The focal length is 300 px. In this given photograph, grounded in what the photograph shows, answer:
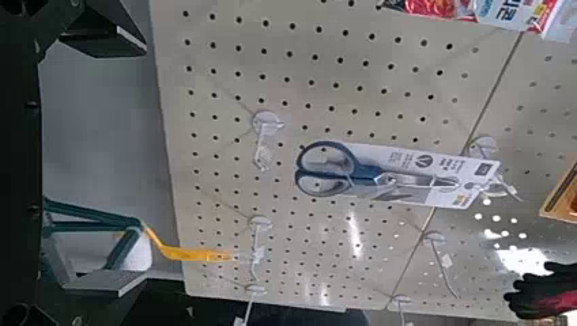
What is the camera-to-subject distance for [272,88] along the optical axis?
0.355m

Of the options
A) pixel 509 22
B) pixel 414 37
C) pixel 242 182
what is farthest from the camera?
pixel 242 182

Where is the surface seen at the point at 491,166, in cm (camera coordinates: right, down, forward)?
(20.3, 0.0, 29.6)

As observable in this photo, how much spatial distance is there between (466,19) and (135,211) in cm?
53.8

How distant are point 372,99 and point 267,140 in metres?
0.142

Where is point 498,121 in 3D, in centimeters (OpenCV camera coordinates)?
(26.0, -5.6, 36.6)

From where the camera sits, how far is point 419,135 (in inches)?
14.95

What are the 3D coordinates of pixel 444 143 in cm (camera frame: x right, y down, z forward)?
(20.1, -3.0, 38.5)

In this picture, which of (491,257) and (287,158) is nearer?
(287,158)

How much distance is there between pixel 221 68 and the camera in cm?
34.4

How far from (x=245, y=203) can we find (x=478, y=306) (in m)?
0.506

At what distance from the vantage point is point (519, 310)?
1.356ft

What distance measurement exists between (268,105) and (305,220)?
19.6 centimetres

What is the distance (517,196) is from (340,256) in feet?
0.920

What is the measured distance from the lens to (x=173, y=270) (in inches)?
23.52

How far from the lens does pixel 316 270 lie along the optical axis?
53.1 centimetres

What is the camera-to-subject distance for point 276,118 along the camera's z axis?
37.4 centimetres

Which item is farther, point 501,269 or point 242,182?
point 501,269

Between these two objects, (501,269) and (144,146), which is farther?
(501,269)

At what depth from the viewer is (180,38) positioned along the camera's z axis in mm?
329

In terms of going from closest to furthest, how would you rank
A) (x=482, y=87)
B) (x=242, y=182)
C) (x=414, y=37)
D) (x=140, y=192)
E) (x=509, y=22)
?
(x=509, y=22) → (x=414, y=37) → (x=482, y=87) → (x=242, y=182) → (x=140, y=192)

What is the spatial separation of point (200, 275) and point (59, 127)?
13.12 inches

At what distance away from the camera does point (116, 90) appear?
0.398m
